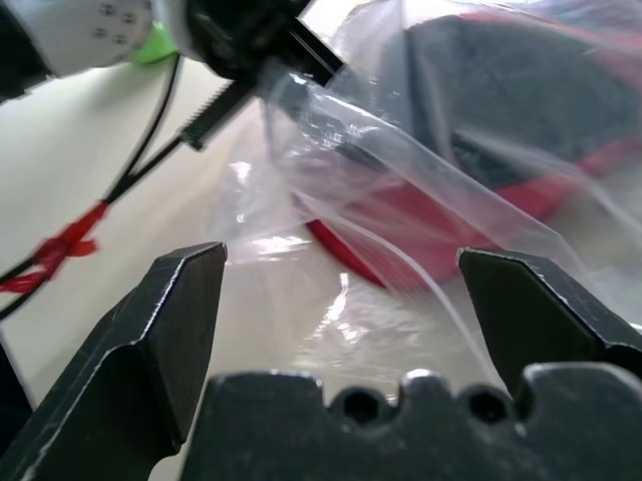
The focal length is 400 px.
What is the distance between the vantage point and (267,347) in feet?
0.637

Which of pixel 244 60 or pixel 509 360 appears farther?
pixel 244 60

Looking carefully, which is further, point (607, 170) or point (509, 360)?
point (607, 170)

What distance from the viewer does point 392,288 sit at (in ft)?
0.612

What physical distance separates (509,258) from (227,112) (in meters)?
0.137

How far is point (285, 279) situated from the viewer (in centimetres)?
21.3

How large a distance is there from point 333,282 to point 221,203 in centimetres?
9.4

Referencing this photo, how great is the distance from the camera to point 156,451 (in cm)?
6.5

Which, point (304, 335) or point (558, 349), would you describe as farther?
point (304, 335)

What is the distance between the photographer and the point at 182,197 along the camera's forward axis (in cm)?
26.2

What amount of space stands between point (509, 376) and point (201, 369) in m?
0.063

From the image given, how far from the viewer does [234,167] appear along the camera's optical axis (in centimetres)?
26.2

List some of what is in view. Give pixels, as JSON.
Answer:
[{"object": "film", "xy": [522, 90]}]

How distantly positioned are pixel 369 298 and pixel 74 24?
0.186 meters

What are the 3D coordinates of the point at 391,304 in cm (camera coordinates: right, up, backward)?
(3.6, -3.0, -18.5)

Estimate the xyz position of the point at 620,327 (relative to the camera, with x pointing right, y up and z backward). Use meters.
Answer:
(0.047, -0.013, -0.060)

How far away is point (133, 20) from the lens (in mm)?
188

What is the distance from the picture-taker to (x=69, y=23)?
17.6cm
